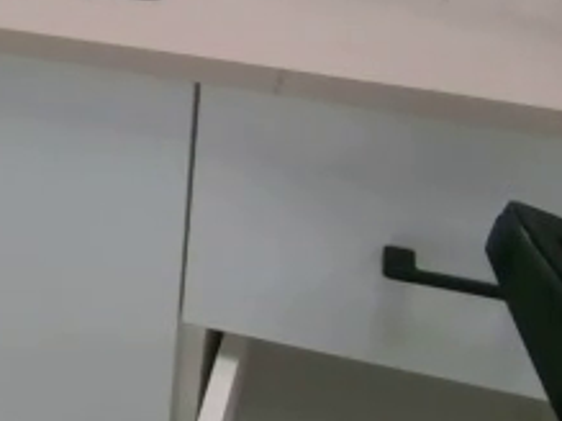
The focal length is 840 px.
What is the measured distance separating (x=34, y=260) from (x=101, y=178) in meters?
0.105

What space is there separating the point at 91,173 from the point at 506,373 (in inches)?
13.11

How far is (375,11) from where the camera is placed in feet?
1.918

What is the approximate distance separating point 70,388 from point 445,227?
35.4 cm

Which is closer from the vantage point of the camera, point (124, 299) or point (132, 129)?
point (132, 129)

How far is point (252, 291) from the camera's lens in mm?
627

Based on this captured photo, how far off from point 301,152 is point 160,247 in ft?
0.434

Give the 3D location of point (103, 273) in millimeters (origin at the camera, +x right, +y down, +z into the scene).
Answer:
(-137, 49, 634)

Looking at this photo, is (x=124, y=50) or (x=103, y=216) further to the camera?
(x=103, y=216)

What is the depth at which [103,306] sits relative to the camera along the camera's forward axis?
0.654m

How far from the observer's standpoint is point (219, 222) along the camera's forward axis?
59.3 centimetres

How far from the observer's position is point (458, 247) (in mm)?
583

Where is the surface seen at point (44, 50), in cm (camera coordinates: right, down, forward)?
(-14.7, -10.0, 51.5)

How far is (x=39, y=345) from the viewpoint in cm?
69.0

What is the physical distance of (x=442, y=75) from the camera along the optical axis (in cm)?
51.8

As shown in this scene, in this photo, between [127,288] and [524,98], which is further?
[127,288]

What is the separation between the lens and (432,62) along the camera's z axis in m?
0.529

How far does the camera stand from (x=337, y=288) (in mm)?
615

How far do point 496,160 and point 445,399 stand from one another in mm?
387

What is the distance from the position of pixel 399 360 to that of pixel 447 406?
23.6 cm

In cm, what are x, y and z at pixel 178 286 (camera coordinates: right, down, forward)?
(-7.9, 5.8, 63.2)
